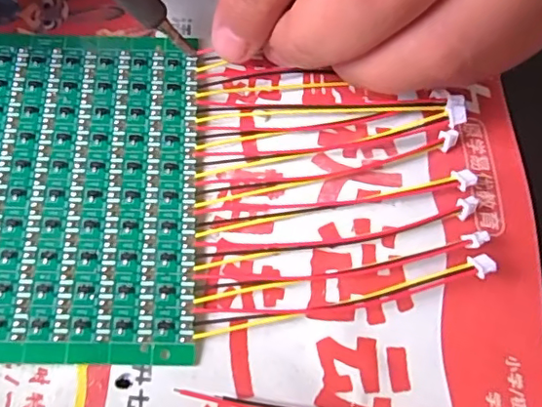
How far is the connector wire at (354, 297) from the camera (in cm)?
13.1
